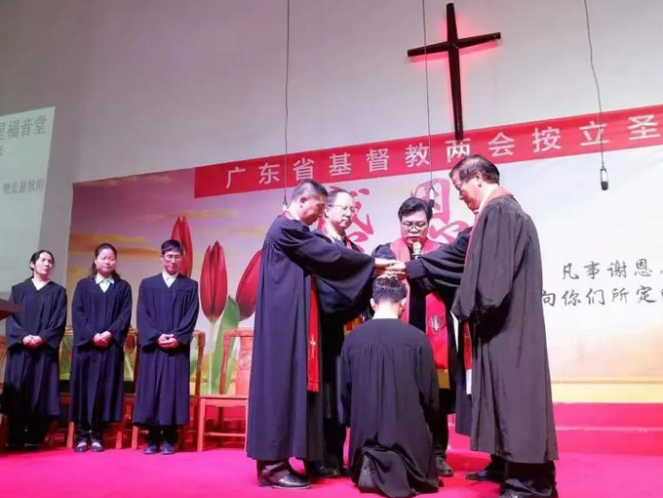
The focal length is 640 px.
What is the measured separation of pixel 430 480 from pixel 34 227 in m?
5.60

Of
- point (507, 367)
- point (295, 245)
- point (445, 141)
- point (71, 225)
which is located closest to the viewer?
point (507, 367)

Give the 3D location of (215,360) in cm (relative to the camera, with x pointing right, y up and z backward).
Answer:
(-109, -106, -610)

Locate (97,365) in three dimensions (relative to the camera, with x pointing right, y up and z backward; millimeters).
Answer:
(-1728, -862, -4779)

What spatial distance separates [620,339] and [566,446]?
928mm

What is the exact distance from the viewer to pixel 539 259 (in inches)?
104

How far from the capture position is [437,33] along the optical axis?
588 cm

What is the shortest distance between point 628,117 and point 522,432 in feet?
11.7

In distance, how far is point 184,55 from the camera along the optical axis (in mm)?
6924

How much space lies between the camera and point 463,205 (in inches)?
213

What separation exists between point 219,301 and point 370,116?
2249 millimetres

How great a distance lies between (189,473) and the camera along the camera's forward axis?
136 inches

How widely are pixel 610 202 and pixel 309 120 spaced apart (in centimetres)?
282

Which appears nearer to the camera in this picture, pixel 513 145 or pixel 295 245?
pixel 295 245

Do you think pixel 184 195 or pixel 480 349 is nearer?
pixel 480 349

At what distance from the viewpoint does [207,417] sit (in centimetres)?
562

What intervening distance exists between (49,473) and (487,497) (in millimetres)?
2272

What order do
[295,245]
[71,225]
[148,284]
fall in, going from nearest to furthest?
1. [295,245]
2. [148,284]
3. [71,225]

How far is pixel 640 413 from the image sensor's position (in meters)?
4.59

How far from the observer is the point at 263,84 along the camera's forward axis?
21.4 ft

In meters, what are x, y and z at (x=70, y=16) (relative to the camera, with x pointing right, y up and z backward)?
(-3.08, 2.74, -7.58)

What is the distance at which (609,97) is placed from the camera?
5201 mm

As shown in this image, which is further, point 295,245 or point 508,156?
point 508,156
